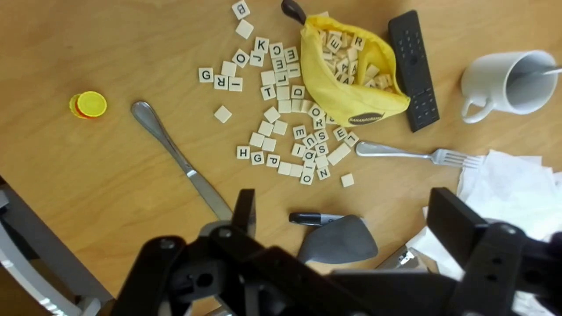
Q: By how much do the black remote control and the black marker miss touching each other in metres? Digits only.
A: 0.179
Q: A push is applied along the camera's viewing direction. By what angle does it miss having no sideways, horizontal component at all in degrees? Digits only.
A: 19
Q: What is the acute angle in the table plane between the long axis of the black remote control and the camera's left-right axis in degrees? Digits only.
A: 68
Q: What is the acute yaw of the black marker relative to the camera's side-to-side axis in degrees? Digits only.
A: 8
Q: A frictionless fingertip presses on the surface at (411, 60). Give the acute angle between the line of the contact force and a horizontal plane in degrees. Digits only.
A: 88
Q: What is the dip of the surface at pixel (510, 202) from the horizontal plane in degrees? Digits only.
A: 9
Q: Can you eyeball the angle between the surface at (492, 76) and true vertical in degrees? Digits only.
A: 10
